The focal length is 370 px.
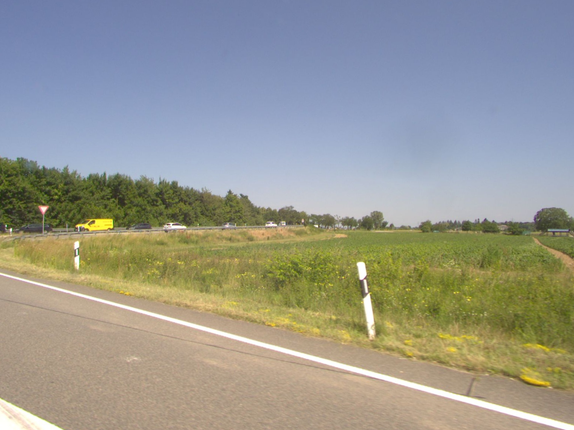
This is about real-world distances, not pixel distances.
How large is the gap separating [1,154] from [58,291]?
176 ft

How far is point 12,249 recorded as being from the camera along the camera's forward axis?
75.2 ft

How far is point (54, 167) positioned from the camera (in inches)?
2170

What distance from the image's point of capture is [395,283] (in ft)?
28.9

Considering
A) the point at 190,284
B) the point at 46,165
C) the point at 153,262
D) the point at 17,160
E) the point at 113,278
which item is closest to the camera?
the point at 190,284

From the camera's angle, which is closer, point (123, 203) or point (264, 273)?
point (264, 273)

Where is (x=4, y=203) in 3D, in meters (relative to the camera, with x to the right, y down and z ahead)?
(-38.21, -1.48, 47.09)

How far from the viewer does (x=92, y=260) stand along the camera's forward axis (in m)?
15.1

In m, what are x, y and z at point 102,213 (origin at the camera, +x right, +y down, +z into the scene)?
(-30.38, -0.29, 58.54)

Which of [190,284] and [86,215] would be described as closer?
[190,284]

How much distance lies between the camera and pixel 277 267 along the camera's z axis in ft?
35.7

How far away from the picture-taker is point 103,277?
1108 centimetres

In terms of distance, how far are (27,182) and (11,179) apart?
6.58ft

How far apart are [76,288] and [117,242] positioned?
32752 millimetres

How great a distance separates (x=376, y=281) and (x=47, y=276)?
913 centimetres

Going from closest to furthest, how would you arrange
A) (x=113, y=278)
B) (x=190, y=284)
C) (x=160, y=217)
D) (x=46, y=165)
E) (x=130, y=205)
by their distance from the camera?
(x=190, y=284) < (x=113, y=278) < (x=46, y=165) < (x=130, y=205) < (x=160, y=217)

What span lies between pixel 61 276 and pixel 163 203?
6657 centimetres

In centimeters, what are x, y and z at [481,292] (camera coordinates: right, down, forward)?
(407, 158, 812)

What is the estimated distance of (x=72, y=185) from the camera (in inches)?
2190

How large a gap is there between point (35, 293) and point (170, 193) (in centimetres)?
6828

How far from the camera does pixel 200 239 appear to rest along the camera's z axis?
178ft

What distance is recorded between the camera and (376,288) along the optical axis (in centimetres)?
820

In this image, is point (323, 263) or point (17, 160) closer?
point (323, 263)
